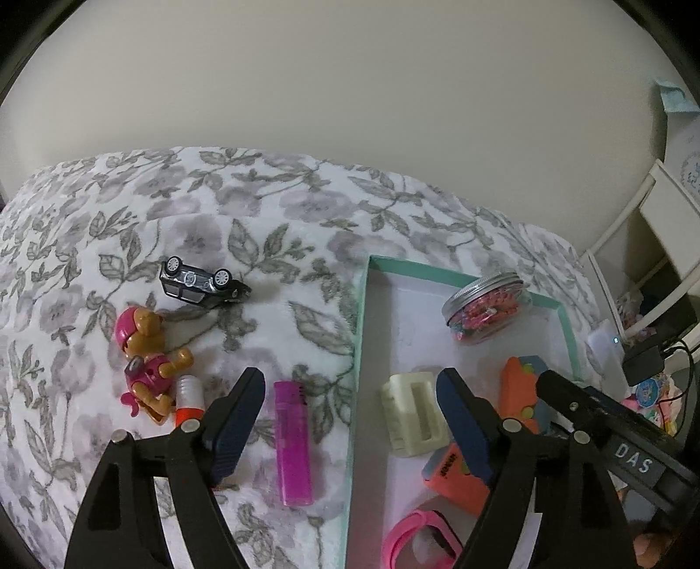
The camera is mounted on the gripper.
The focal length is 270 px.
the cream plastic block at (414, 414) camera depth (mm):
143
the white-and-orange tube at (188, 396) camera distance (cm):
13.7
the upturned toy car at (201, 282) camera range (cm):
16.5
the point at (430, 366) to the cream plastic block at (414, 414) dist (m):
0.059
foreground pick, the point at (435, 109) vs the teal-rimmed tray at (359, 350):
teal-rimmed tray at (359, 350)
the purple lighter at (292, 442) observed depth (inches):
5.7
